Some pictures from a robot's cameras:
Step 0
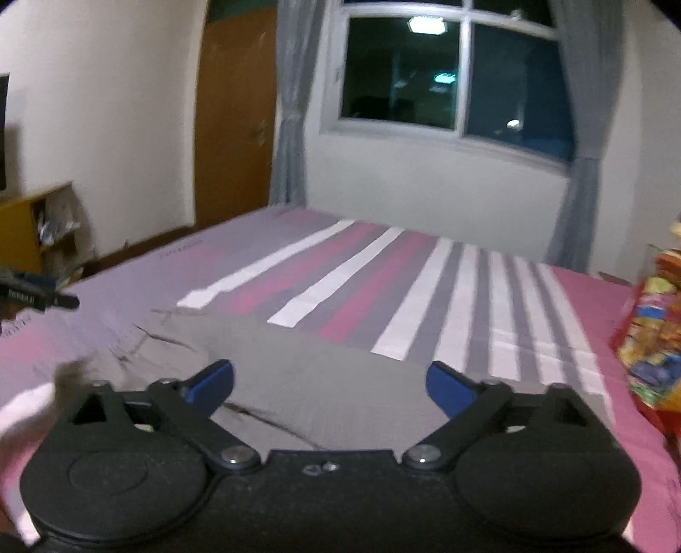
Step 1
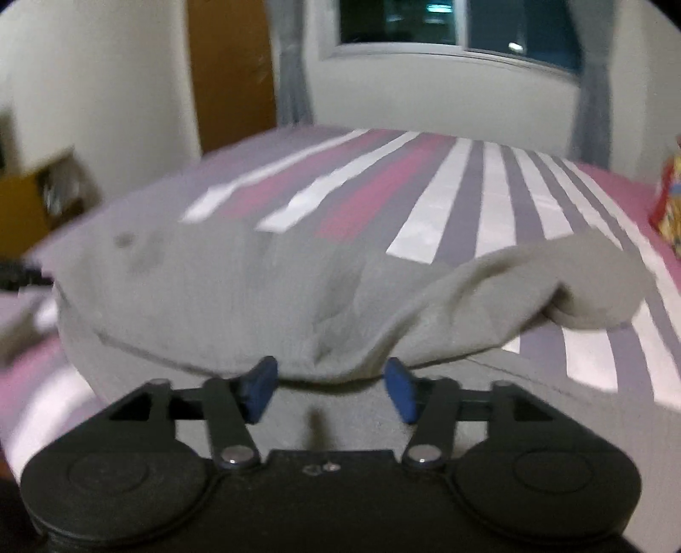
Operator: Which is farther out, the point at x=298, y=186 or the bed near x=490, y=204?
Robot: the point at x=298, y=186
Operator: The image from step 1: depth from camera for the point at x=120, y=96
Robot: 142 cm
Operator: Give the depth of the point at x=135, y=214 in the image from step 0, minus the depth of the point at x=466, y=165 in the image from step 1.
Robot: 110 cm
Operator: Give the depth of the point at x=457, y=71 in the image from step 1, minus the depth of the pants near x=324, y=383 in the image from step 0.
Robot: 89 cm
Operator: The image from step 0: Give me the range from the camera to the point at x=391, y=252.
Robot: 95 cm
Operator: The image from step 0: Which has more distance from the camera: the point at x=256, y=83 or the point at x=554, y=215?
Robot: the point at x=256, y=83
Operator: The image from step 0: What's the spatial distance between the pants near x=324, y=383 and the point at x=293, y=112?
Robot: 173 cm
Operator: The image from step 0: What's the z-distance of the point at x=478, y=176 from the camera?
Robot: 157 cm
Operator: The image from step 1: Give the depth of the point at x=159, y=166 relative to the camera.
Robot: 196 cm
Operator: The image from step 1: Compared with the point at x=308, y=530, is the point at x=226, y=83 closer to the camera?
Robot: no
